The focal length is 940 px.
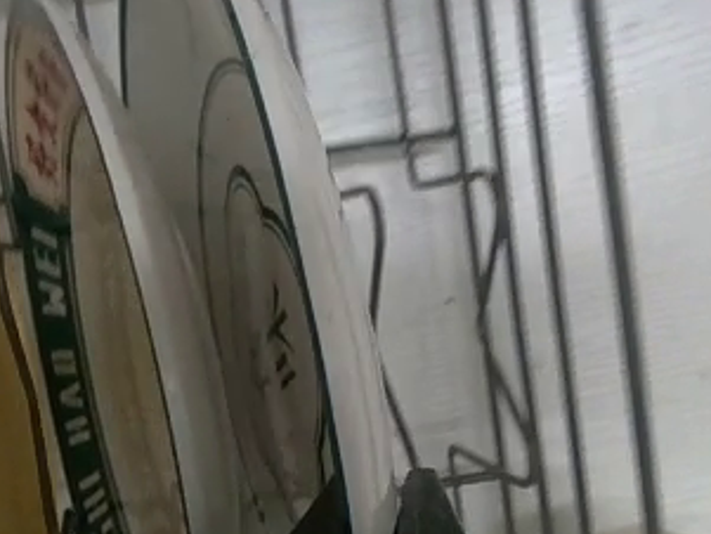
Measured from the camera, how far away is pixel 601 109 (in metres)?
0.32

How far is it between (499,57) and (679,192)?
0.250 feet

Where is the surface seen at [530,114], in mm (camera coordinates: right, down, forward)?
(58, -50, 312)

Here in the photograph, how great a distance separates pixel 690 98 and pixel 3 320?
0.742 feet

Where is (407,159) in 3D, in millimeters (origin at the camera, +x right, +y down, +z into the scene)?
(17, -35, 310)

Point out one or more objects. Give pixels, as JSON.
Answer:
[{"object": "rack wires", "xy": [617, 223]}, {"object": "dark green lettered band", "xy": [57, 388]}]

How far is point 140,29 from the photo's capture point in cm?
20.7

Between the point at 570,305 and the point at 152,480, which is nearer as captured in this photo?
the point at 152,480

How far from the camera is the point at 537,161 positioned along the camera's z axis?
313 millimetres

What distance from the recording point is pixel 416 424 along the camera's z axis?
31.5cm

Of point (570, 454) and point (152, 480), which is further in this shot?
point (570, 454)

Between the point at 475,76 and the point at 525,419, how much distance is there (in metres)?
0.12

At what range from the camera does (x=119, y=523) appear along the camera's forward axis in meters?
0.27

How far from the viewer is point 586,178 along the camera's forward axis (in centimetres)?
31.5

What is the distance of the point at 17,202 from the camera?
0.923ft

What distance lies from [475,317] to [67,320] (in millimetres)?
130

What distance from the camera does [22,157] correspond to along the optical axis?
266 millimetres
